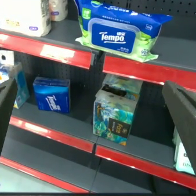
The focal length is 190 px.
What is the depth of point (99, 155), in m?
0.741
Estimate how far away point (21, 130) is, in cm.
137.2
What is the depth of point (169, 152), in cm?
70.2
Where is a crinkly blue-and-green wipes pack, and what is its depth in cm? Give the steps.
Position in the image: (120, 27)
Edge pixels: (113, 53), (122, 8)
Size in pixels = sqrt((122 - 113)^2 + (53 - 8)^2) = 46 px
True size ≈ 9.9 cm
Distance from the camera = focal length * true size / size in pixels = 190 * 9.9 / 46 = 40.9 cm
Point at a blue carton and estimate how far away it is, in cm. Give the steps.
Position in the image: (52, 94)
Edge pixels: (35, 94), (69, 94)
Size in pixels = 69 - 35 = 34 px
True size ≈ 15.1 cm
Distance from the camera = focal length * true size / size in pixels = 190 * 15.1 / 34 = 84.4 cm
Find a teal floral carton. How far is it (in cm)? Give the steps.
Position in the image: (117, 112)
Edge pixels: (94, 109), (133, 119)
Size in pixels = sqrt((133 - 94)^2 + (119 - 109)^2) = 40 px
True size ≈ 13.4 cm
Distance from the camera = focal length * true size / size in pixels = 190 * 13.4 / 40 = 63.6 cm
